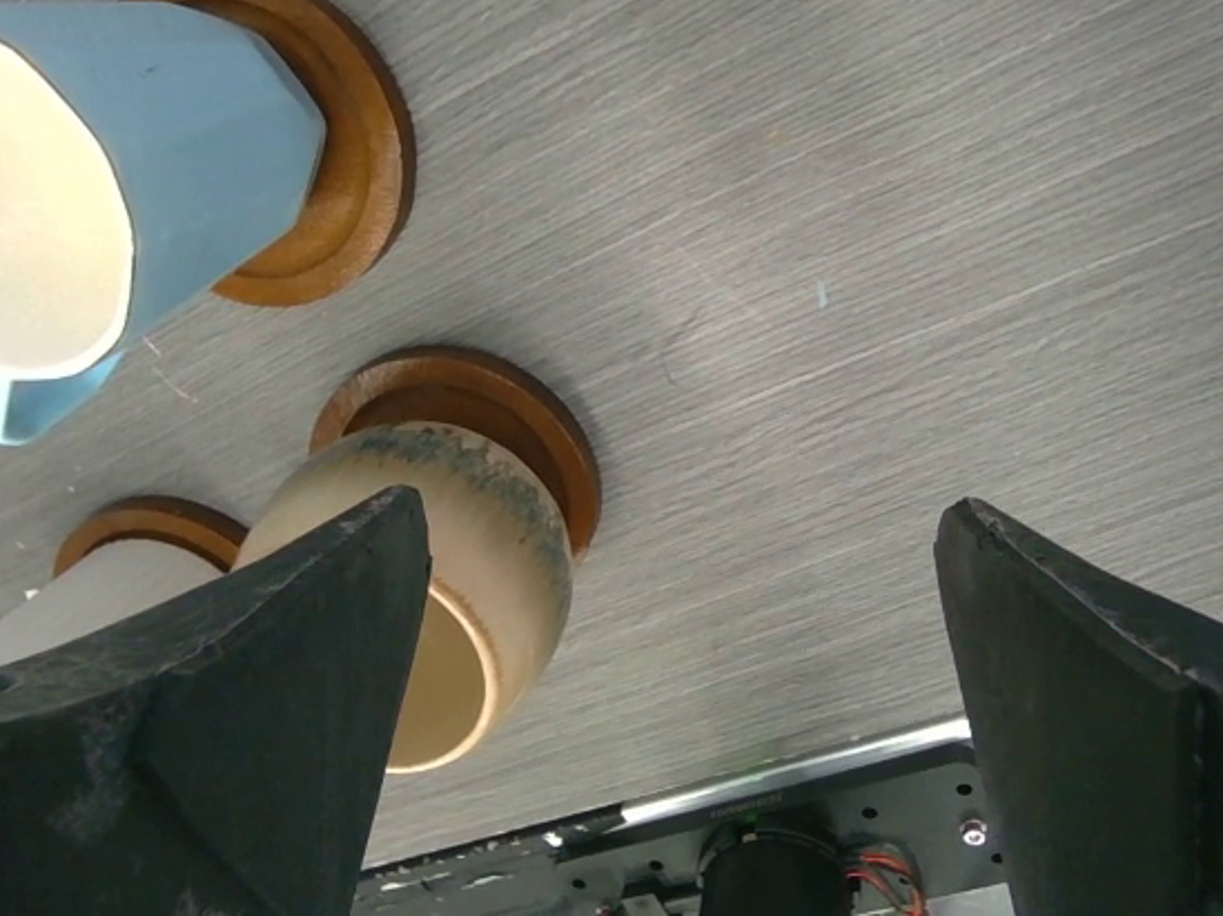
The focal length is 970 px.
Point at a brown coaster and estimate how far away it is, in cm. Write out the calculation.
Pixel: (457, 386)
Opposite edges: (347, 381), (600, 482)
Size in pixels = √((600 - 347)² + (482 - 381)²) = 272 px
True size ≈ 9.6 cm
Depth = focal length · true size / size in pixels = 970 · 9.6 / 272 = 34.2 cm
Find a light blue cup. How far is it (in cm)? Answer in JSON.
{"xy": [52, 152], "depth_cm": 20.6}
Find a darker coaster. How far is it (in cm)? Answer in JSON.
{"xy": [181, 524], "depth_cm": 38.0}
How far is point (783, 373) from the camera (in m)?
0.329
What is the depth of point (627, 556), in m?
0.369
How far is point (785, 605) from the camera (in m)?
0.369
